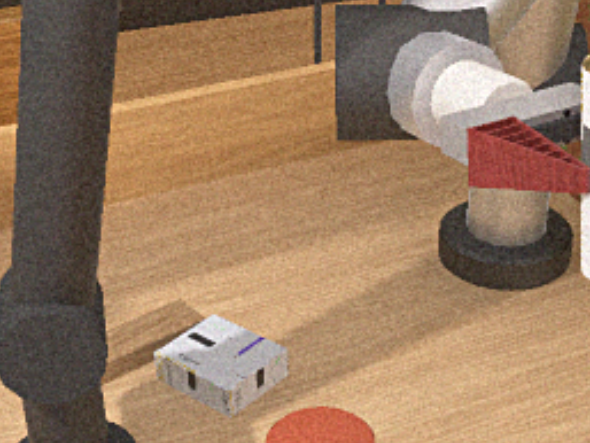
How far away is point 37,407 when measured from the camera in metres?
0.838

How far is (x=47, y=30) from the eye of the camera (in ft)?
2.322

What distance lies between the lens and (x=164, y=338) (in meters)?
1.046

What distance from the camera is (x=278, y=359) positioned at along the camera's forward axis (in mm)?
1007

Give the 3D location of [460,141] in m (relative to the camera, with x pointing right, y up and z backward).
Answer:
(0.102, 0.050, -0.744)

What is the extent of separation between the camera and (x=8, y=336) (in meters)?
0.786

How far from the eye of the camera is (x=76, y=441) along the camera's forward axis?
85.3cm

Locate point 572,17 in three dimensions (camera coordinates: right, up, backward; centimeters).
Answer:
(22.9, 16.8, -99.5)

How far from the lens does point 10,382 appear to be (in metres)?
0.804

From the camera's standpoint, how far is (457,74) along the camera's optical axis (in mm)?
803

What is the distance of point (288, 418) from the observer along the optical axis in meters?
0.774
